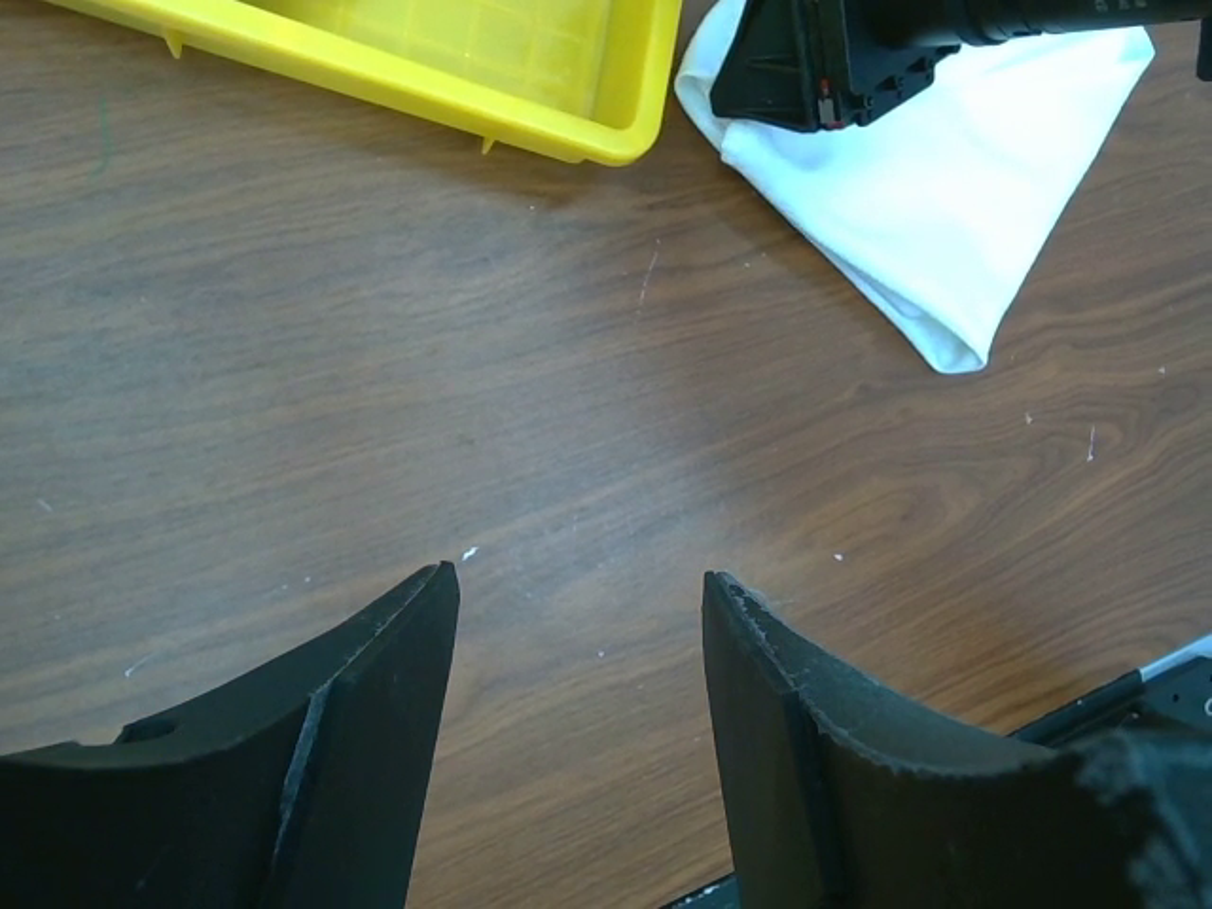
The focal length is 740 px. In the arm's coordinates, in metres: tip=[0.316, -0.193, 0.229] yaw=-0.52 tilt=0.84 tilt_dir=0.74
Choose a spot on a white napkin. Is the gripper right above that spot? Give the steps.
White napkin: at (932, 203)
Going straight down, the gripper lands at: (449, 488)
Offset right in the image: about 0.275 m
Offset up in the image: about 0.158 m
Image right, in the arm's axes = (cos(yaw), sin(yaw)) = (cos(-0.52), sin(-0.52)) = (0.868, -0.497)
Image up, in the arm's axes = (-sin(yaw), cos(yaw)) = (0.497, 0.868)
Move = offset right * image right + offset up * image up = 0.275 * (0.868, -0.497) + 0.158 * (0.497, 0.868) = (0.317, 0.000) m
New position = tip + move = (0.316, -0.193) + (0.317, 0.000) = (0.633, -0.193) m
Distance to move = sqrt(0.317^2 + 0.000^2) = 0.317 m
Lined up (within 0.02 m)? 0.317 >= 0.02, so no
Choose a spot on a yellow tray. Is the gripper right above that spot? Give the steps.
Yellow tray: at (561, 80)
Going straight down, the gripper lands at: (449, 488)
Offset right in the image: about 0.053 m
Offset up in the image: about 0.194 m
Image right, in the arm's axes = (cos(yaw), sin(yaw)) = (cos(-0.52), sin(-0.52)) = (0.868, -0.497)
Image up, in the arm's axes = (-sin(yaw), cos(yaw)) = (0.497, 0.868)
Move = offset right * image right + offset up * image up = 0.053 * (0.868, -0.497) + 0.194 * (0.497, 0.868) = (0.142, 0.142) m
New position = tip + move = (0.316, -0.193) + (0.142, 0.142) = (0.458, -0.051) m
Distance to move = sqrt(0.142^2 + 0.142^2) = 0.201 m
Lined up (within 0.02 m)? 0.201 >= 0.02, so no
